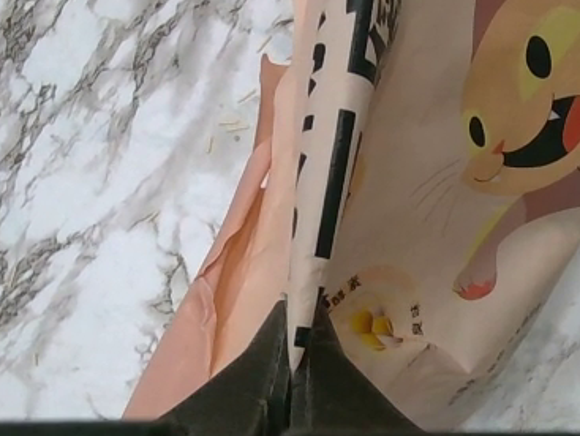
Question: Which has the lower depth value, the paper bag at (449, 135) or the spot at pixel (449, 291)?
A) the spot at pixel (449, 291) B) the paper bag at (449, 135)
Answer: B

Question: which one closer to camera, the spot at pixel (220, 59) or the spot at pixel (359, 225)?
A) the spot at pixel (220, 59) B) the spot at pixel (359, 225)
Answer: B

Question: Identify the one closer to the camera: the spot at pixel (56, 413) or the spot at pixel (348, 124).
A) the spot at pixel (56, 413) B) the spot at pixel (348, 124)
Answer: B

